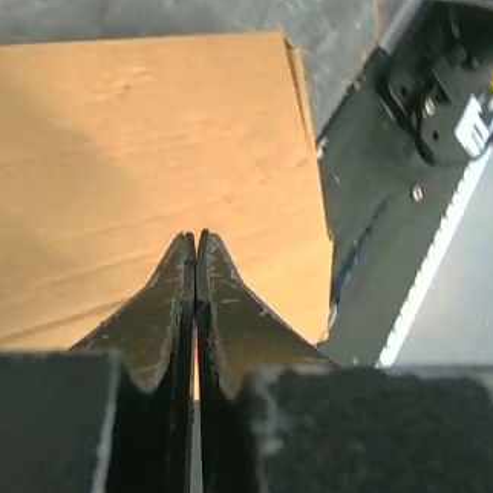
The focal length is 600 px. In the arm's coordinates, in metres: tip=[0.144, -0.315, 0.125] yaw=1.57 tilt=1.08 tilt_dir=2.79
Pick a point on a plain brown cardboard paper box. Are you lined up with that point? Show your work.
Plain brown cardboard paper box: pixel (8, 189)
Going straight down, the gripper lands at: (97, 243)
Offset right in the image: about -0.029 m
Offset up in the image: about 0.017 m
Image right, in the arm's axes = (cos(yaw), sin(yaw)) = (cos(1.57), sin(1.57)) = (0.001, 1.000)
Image up, in the arm's axes = (-sin(yaw), cos(yaw)) = (-1.000, 0.001)
Move = offset right * image right + offset up * image up = -0.029 * (0.001, 1.000) + 0.017 * (-1.000, 0.001) = (-0.017, -0.029) m
Target = tip + move = (0.144, -0.315) + (-0.017, -0.029) = (0.127, -0.344) m
Length of the move = sqrt((-0.017)^2 + (-0.029)^2) = 0.034 m
Lined up (within 0.02 m)? 0.034 >= 0.02, so no
